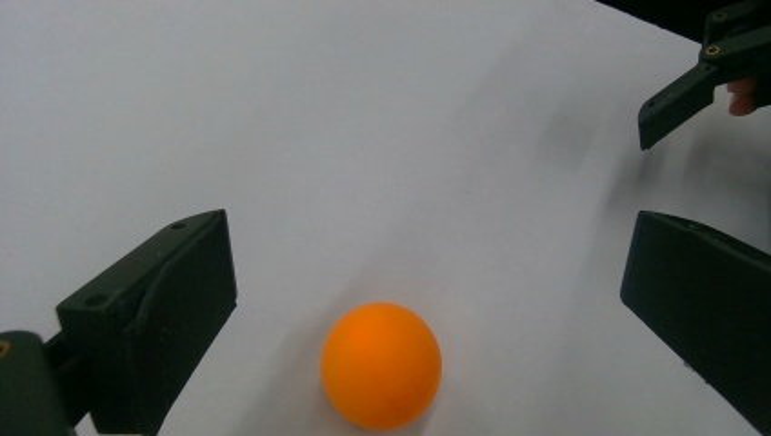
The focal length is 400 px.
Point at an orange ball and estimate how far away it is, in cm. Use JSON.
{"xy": [380, 364], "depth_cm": 11.8}
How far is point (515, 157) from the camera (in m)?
0.228
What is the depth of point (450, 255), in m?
0.185
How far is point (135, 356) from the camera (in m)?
0.060
